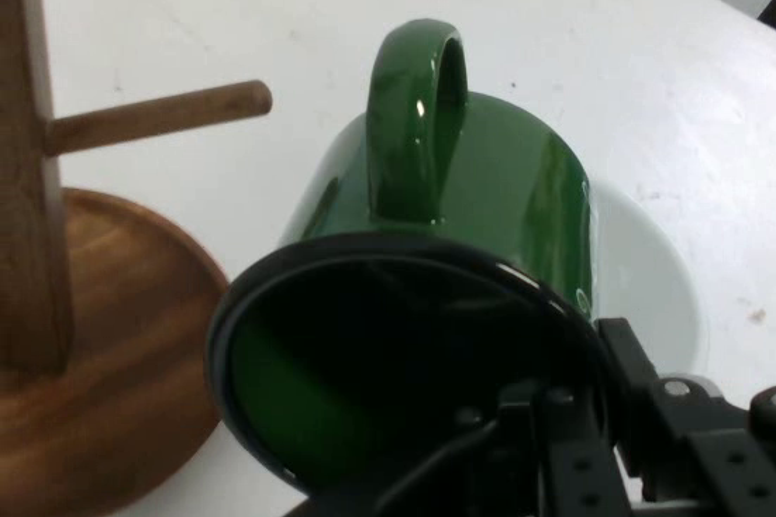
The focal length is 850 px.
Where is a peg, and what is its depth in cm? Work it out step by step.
Location: (157, 117)
Edges: (45, 139), (270, 95)
Apparent span = √((270 - 45)² + (139 - 95)²) = 229 px
Real span ≈ 6.2 cm
Distance from the camera = focal length × real span / apparent span = 850 × 6.2 / 229 = 23.0 cm
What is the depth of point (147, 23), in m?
0.453
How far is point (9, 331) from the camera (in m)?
0.303
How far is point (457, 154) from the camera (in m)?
0.184
